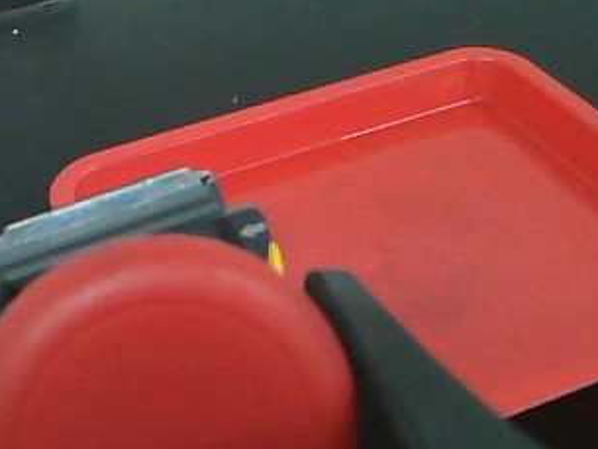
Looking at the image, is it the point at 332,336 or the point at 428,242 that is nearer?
the point at 332,336

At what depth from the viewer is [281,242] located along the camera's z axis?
1.887 ft

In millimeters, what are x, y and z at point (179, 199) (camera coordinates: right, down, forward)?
(-19, -4, 158)

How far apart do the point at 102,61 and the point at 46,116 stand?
0.081 meters

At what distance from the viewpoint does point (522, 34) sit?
0.756m

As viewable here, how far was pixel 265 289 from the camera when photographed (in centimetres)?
9.9

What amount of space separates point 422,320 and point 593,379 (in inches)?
3.62

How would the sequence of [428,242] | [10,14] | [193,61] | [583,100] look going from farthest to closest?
[10,14]
[193,61]
[583,100]
[428,242]

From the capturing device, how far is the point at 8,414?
9.1cm

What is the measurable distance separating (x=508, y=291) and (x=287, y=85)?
24.2cm

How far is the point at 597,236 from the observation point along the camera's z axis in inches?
22.78

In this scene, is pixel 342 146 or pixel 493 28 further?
pixel 493 28

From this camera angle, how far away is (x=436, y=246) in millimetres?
570

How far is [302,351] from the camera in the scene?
99mm

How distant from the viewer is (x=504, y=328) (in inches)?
20.64

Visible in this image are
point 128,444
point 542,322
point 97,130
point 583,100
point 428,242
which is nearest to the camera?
point 128,444

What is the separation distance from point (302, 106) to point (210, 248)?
0.531m

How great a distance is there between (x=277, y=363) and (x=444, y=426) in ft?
0.056

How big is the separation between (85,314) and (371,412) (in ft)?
0.094

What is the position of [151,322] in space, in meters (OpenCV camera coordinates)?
(-0.014, 0.009, 0.094)

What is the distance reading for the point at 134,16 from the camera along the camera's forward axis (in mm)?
792

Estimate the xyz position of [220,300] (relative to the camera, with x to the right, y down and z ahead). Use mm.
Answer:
(-8, 7, 97)

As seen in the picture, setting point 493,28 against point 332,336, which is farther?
point 493,28
